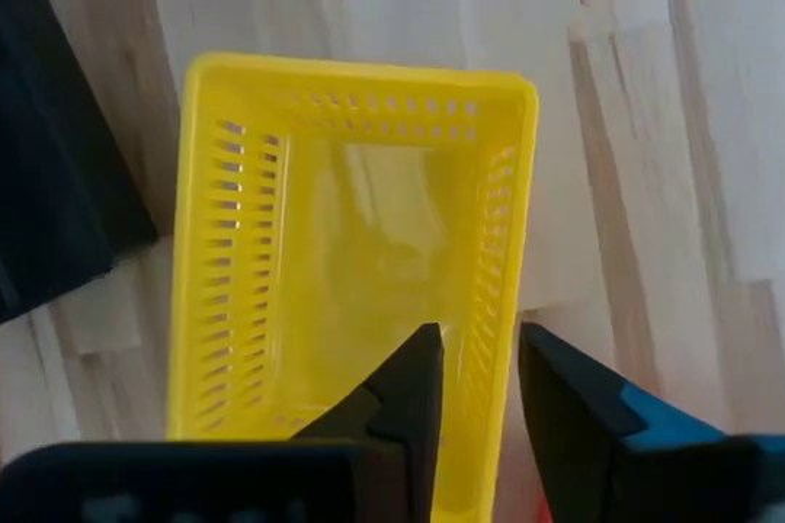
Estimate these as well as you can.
* **tool-frame move to the yellow basket at (353, 161):** 48 millimeters left, then 24 millimeters up, then 116 millimeters forward
